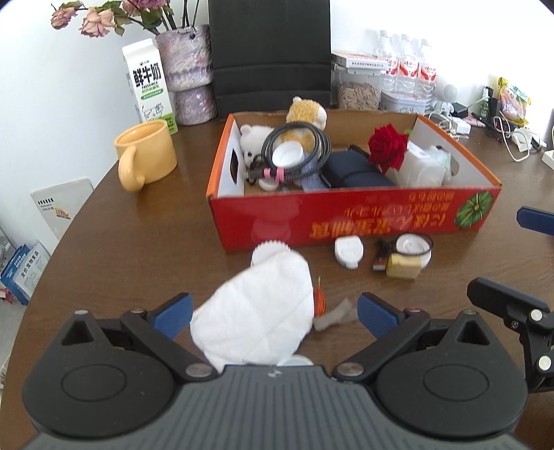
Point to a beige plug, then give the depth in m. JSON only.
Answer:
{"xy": [403, 266], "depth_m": 0.213}

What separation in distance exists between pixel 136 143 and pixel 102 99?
0.481 meters

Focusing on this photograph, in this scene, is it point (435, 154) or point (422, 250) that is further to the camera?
point (435, 154)

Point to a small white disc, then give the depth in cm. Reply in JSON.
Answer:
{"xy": [349, 250], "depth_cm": 23.9}

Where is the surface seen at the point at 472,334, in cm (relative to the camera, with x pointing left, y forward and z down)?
(-7.2, 6.9, 3.8)

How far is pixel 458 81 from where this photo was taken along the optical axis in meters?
0.537

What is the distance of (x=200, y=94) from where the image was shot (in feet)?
1.695

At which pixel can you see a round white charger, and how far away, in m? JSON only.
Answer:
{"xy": [414, 244], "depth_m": 0.242}

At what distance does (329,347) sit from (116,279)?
0.744ft

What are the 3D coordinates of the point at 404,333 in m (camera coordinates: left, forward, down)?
(-0.043, 0.074, 0.034)

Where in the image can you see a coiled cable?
(298, 152)

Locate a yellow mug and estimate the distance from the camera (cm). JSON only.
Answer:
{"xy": [145, 156], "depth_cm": 34.4}

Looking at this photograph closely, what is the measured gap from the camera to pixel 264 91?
510 millimetres

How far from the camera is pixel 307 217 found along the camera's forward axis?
0.229 metres

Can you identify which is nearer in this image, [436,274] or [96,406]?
[96,406]

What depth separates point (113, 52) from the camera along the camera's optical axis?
0.479 meters

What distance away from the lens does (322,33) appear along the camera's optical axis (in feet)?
1.351

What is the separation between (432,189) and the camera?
21.1 centimetres

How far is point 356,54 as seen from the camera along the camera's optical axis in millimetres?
474

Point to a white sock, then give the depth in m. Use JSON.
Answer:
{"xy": [256, 312], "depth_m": 0.196}

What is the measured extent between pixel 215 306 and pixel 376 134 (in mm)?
257

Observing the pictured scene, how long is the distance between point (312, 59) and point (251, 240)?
0.440 metres

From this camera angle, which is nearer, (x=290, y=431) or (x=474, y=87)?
(x=290, y=431)
